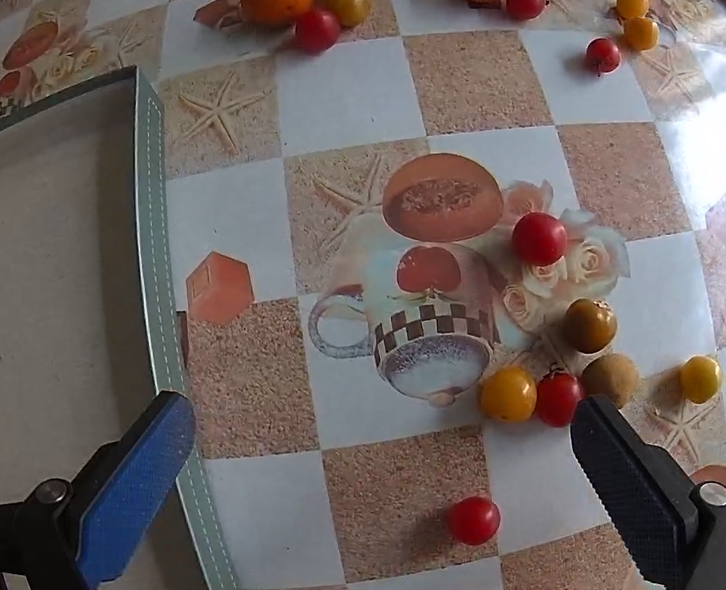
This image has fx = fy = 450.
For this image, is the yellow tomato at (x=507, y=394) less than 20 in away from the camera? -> yep
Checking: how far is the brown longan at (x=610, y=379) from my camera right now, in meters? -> approx. 0.157 m
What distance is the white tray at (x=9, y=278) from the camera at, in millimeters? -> approx. 185 mm
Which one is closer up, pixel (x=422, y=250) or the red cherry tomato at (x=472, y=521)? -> the red cherry tomato at (x=472, y=521)
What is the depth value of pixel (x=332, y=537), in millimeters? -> approx. 169 mm
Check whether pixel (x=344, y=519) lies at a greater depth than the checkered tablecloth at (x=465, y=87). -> nope
